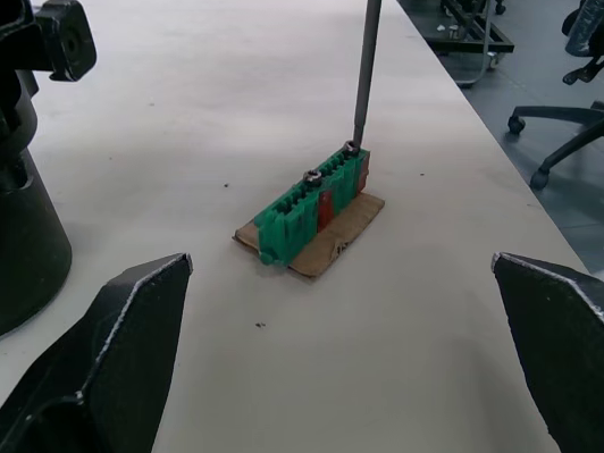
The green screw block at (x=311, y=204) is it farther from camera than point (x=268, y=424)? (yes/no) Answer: yes
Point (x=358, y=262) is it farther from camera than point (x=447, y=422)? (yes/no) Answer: yes
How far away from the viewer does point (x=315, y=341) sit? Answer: about 10.4 cm
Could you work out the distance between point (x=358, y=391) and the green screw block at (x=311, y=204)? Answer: about 4.8 cm
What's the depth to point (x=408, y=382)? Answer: about 9.6 cm
